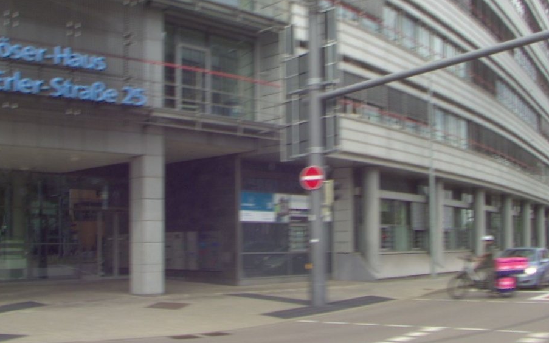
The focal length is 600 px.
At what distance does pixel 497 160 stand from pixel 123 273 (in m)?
21.2

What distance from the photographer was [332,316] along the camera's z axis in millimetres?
14213

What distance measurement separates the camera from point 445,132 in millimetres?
27292

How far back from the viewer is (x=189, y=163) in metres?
22.1

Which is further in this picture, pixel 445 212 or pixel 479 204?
pixel 479 204

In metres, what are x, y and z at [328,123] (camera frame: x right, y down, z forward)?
(1.45, -1.24, 16.55)

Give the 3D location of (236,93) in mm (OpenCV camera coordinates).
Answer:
(-1350, -2580, 21036)

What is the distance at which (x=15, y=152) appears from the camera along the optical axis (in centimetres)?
1581

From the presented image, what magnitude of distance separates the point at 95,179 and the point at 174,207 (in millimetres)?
3432

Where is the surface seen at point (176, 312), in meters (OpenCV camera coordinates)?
(-2.30, 3.19, 13.69)

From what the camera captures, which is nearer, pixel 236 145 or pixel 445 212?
pixel 236 145

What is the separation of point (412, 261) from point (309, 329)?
591 inches

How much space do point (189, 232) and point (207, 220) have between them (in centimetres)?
104

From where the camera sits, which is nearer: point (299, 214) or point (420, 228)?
point (299, 214)

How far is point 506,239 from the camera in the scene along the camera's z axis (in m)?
37.6

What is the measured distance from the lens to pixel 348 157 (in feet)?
70.3

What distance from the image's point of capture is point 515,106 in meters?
38.4

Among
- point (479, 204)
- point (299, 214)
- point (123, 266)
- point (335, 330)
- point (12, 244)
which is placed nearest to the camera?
point (335, 330)

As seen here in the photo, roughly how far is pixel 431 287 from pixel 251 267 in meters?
6.38

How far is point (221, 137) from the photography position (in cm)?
1905

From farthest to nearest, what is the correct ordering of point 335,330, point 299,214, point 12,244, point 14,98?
point 299,214
point 12,244
point 14,98
point 335,330

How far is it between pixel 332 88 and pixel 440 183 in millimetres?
13174

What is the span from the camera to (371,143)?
73.2 feet
